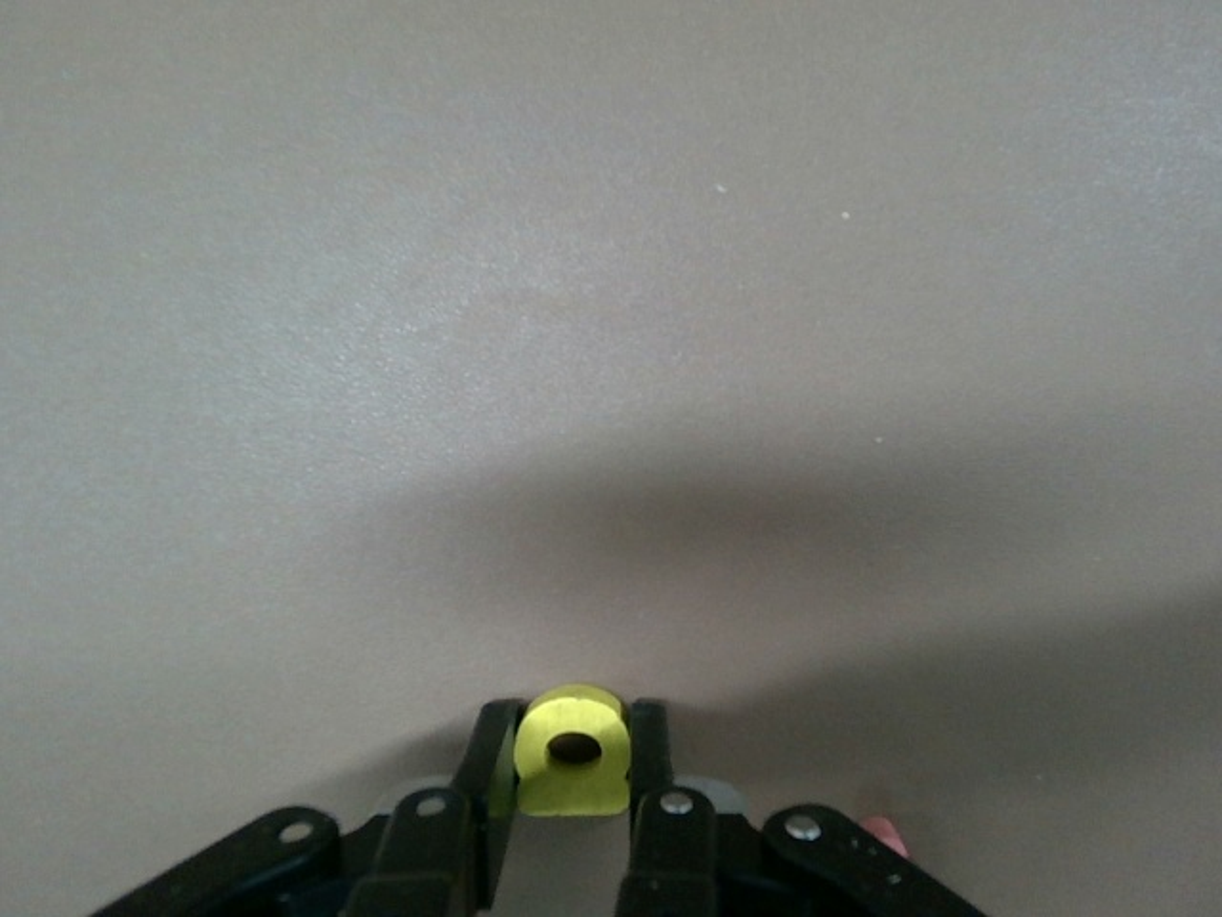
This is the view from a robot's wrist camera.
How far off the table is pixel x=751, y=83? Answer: 0 mm
